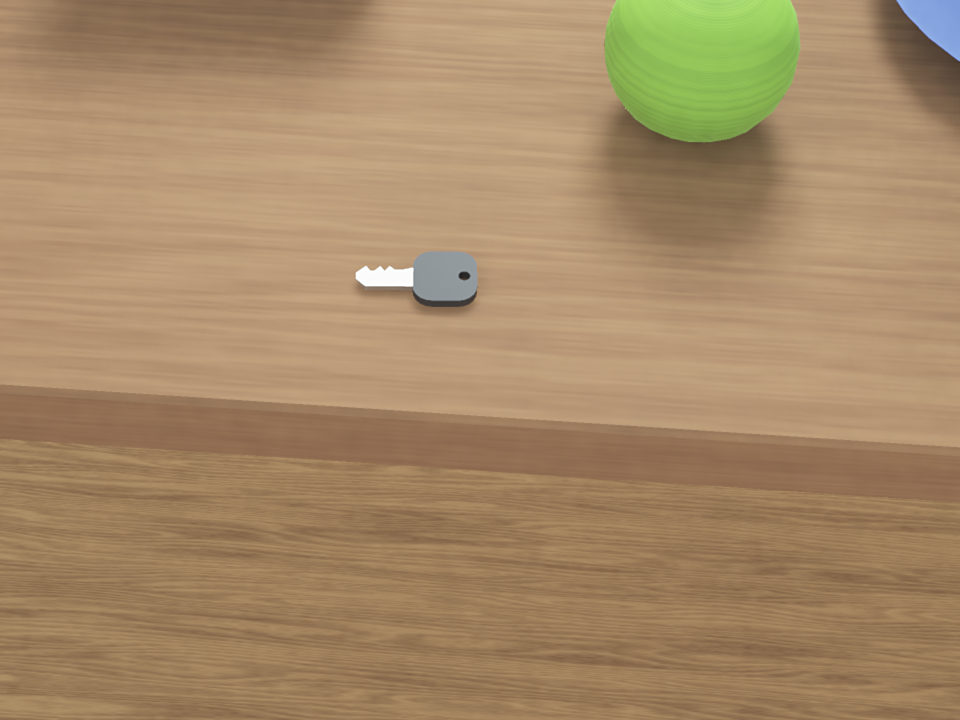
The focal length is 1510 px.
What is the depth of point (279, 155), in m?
0.540
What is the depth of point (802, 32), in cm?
58.7
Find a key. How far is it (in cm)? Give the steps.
Position in the image: (429, 279)
Edges: (356, 279), (476, 279)
Apparent size = 476 - 356 = 120 px
Actual size: about 4.0 cm
Distance = focal length * actual size / apparent size = 1510 * 4.0 / 120 = 50.3 cm
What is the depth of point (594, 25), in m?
0.586
